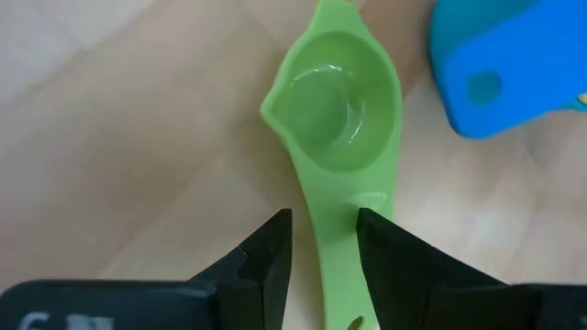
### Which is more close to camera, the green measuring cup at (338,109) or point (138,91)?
point (138,91)

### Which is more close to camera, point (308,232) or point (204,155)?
point (204,155)

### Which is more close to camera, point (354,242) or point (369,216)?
point (369,216)

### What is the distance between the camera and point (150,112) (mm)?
around 106 mm

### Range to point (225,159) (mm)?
around 118 mm

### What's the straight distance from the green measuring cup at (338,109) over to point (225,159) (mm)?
around 52 mm

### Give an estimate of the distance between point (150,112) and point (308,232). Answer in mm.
around 81 mm

